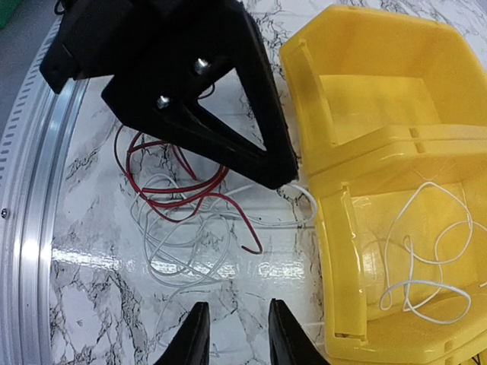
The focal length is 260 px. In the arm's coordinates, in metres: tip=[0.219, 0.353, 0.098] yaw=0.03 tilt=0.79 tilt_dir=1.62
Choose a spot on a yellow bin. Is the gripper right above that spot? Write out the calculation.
Yellow bin: pixel (358, 145)
Spot straight below the gripper: (241, 294)
Error right in the picture ≈ 0.070 m
Error up in the picture ≈ 0.083 m
Picture right, in the arm's axes = (cos(yaw), sin(yaw)) = (cos(0.03), sin(0.03)) = (1.000, 0.030)
Picture up, in the arm's axes = (-sin(yaw), cos(yaw)) = (-0.030, 1.000)
Move = error right · picture right + error up · picture up = 0.070 · (1.000, 0.030) + 0.083 · (-0.030, 1.000) = (0.068, 0.085) m
Goal = tip + move = (0.219, 0.353) + (0.068, 0.085) = (0.287, 0.438) m
Distance to move = √(0.068² + 0.085²) = 0.109 m
Lined up (within 0.02 m)? 0.109 ≥ 0.02, so no
